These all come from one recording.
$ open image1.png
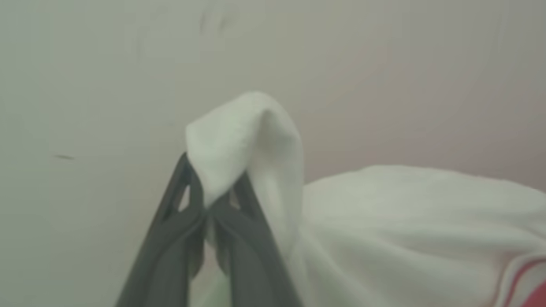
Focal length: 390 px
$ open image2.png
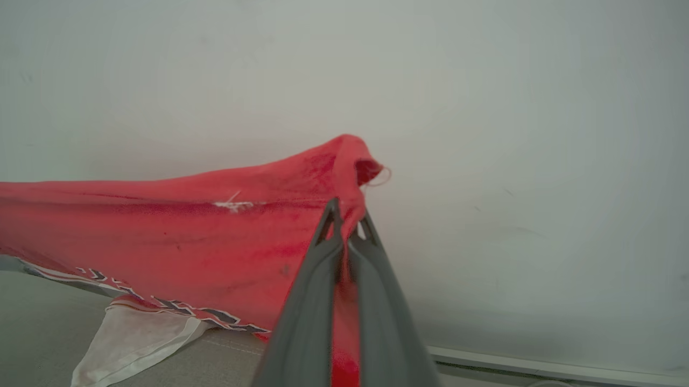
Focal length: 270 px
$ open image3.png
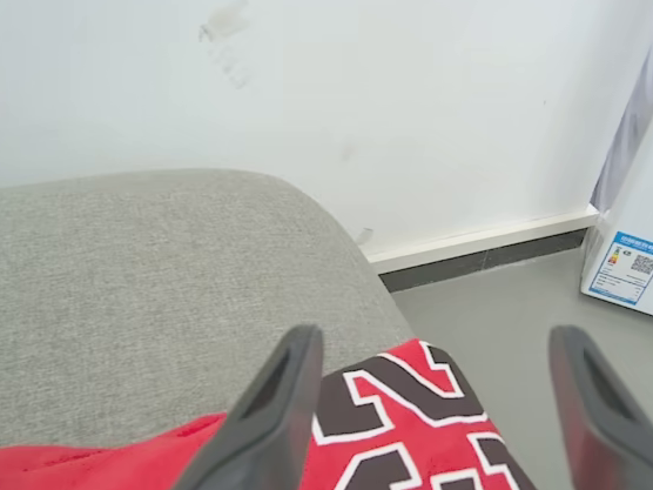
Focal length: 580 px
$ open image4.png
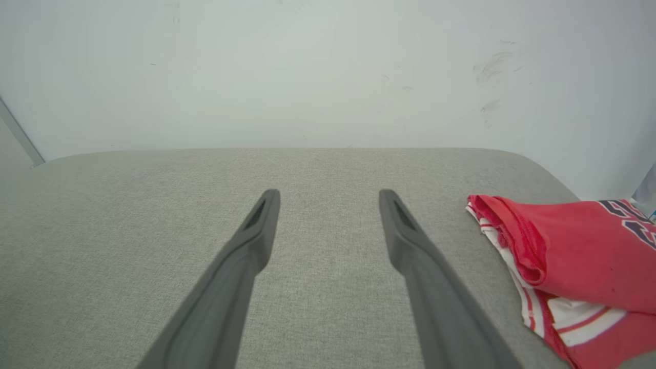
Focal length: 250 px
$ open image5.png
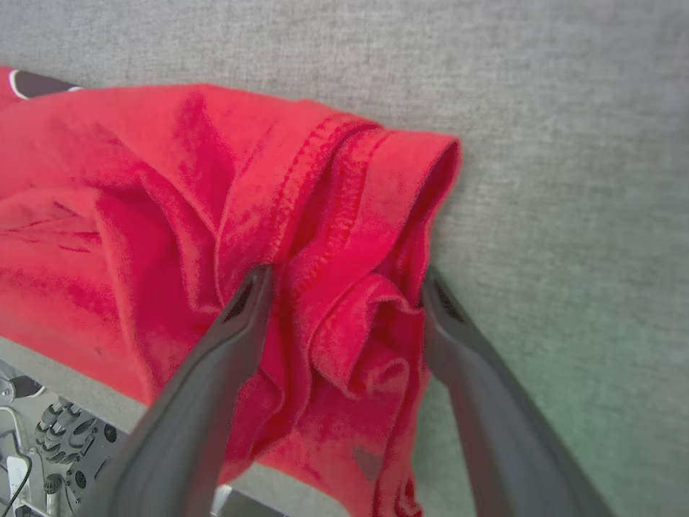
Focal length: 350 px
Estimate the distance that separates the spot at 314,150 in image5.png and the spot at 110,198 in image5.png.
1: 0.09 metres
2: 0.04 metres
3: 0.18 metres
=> 1: 0.09 metres
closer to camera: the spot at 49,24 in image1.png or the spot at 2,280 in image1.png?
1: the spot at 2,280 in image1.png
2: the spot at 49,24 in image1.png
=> 2: the spot at 49,24 in image1.png
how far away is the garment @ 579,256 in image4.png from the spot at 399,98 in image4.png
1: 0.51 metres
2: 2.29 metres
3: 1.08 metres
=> 1: 0.51 metres
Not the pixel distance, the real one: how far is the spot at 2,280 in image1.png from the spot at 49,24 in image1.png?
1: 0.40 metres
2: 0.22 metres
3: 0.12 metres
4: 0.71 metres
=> 2: 0.22 metres
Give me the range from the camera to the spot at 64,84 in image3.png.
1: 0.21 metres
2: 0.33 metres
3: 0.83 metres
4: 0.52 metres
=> 4: 0.52 metres
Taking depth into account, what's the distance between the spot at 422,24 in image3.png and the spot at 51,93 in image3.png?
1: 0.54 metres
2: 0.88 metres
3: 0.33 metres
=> 3: 0.33 metres
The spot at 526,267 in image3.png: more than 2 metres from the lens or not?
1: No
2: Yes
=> 1: No
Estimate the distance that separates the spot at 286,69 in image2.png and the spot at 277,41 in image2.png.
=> 0.02 metres.
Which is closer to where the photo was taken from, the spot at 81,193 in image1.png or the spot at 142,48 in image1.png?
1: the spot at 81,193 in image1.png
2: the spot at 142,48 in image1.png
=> 2: the spot at 142,48 in image1.png
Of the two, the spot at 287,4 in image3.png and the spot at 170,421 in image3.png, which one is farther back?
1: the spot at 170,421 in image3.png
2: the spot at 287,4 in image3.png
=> 2: the spot at 287,4 in image3.png
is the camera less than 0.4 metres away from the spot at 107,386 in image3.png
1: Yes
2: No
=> 1: Yes
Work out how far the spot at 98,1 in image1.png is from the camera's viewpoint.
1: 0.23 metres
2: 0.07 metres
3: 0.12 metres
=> 1: 0.23 metres
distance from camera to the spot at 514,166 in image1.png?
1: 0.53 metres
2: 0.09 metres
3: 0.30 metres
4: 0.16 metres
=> 3: 0.30 metres
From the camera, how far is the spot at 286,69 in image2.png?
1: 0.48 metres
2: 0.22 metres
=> 2: 0.22 metres
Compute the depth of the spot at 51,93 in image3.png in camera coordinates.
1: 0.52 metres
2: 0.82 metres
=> 1: 0.52 metres
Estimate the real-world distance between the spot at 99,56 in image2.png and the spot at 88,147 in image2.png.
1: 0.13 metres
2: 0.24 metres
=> 1: 0.13 metres
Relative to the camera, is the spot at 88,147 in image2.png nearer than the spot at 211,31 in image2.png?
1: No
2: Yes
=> 1: No
